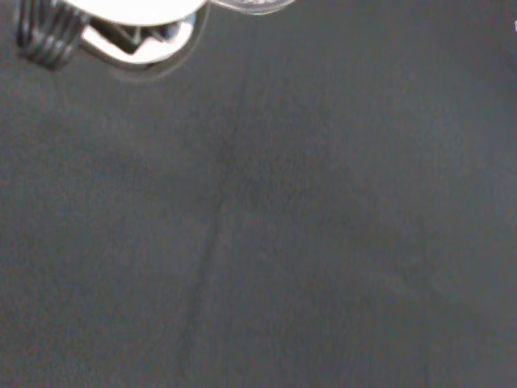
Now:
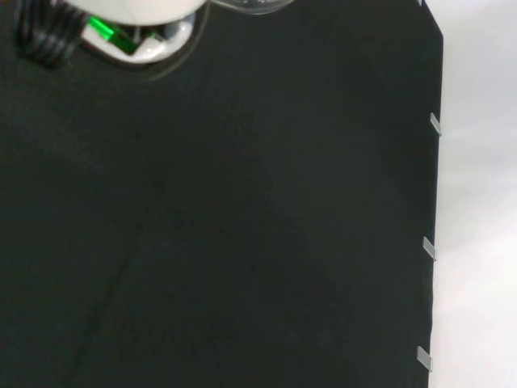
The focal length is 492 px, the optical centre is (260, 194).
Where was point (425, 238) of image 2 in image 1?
out of view
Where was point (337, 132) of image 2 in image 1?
[409, 65]
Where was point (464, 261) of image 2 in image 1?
out of view
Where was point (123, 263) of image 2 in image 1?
[209, 243]
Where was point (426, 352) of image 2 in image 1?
out of view
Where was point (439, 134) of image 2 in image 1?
out of view
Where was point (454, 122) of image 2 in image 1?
out of view
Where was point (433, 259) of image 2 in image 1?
out of view
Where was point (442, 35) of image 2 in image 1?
out of view
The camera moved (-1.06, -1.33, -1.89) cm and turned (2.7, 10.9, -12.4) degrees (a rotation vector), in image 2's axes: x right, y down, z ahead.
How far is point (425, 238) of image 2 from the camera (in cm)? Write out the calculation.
In image 1: out of view, so can't triangulate
Depth ≈ 74.7 cm
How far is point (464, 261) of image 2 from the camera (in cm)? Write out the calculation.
In image 1: out of view, so can't triangulate
Depth ≈ 72.7 cm
